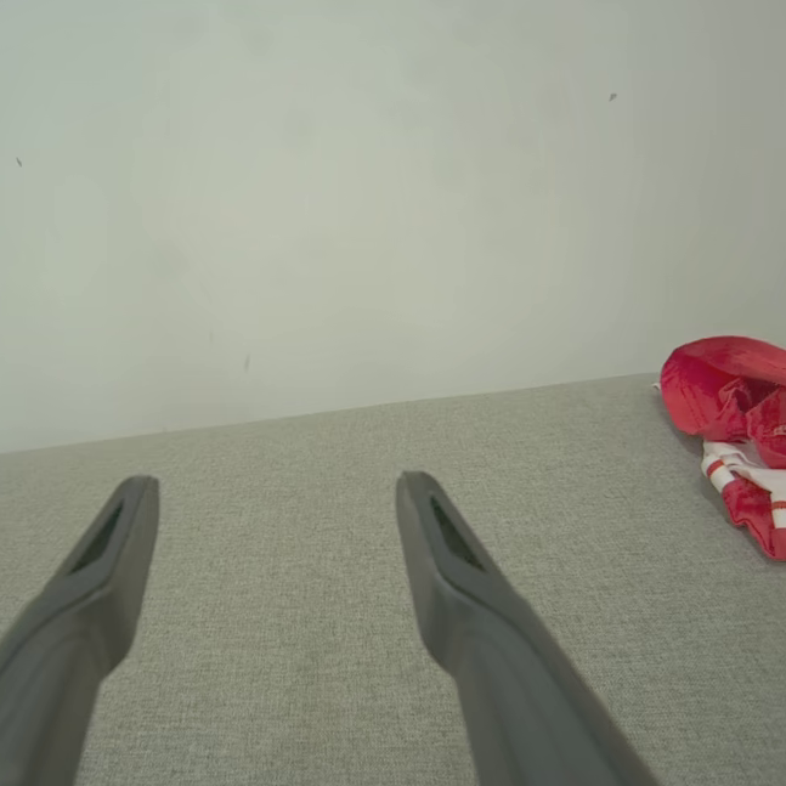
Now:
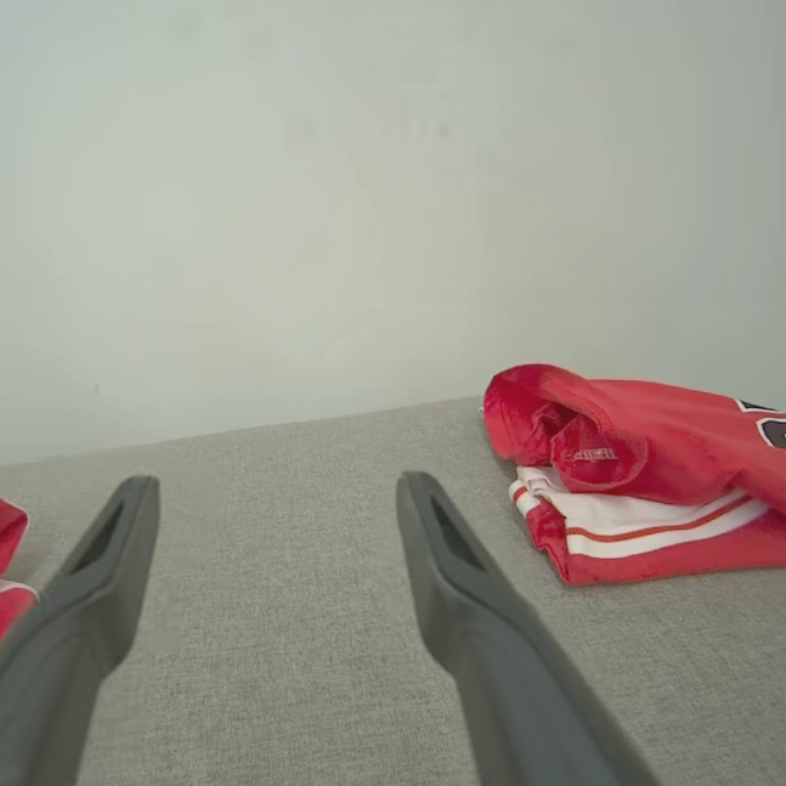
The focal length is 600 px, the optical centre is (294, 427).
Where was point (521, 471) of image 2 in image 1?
[710, 447]
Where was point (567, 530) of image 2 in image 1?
[773, 504]
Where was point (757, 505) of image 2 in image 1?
out of view
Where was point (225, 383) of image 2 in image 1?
[368, 359]
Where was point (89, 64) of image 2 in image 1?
[254, 50]
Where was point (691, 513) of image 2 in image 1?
out of view
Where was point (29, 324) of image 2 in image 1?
[188, 301]
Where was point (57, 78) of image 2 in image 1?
[224, 65]
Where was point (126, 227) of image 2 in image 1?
[282, 207]
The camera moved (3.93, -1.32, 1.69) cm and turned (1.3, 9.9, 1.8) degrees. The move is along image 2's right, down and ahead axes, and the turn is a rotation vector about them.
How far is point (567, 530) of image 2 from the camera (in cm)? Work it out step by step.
Match in image 1: (773, 504)
Lens distortion: too large to triangulate
Depth ~ 27.7 cm
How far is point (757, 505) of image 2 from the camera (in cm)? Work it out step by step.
Match in image 1: out of view, so can't triangulate
Depth ~ 29.1 cm
